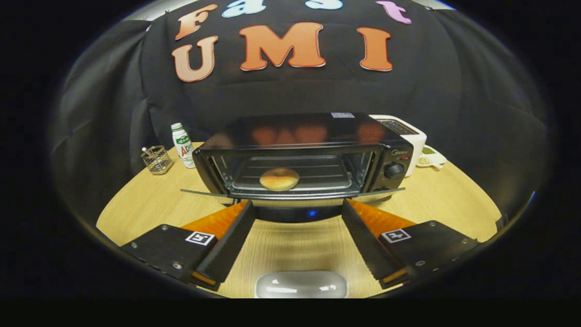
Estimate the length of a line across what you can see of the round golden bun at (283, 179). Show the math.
Actual span ≈ 7.4 cm
Edge pixels: (260, 179), (298, 179)
Span in pixels = 298 − 260 = 38 px
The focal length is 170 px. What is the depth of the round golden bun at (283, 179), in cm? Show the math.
Depth = focal length × actual span / span in pixels = 170 × 7.4 / 38 = 33.1 cm
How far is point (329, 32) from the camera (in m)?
0.633
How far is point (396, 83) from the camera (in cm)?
72.2
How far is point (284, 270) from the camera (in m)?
0.198
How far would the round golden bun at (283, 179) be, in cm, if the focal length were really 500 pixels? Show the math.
Depth = focal length × actual span / span in pixels = 500 × 7.4 / 38 = 97.4 cm
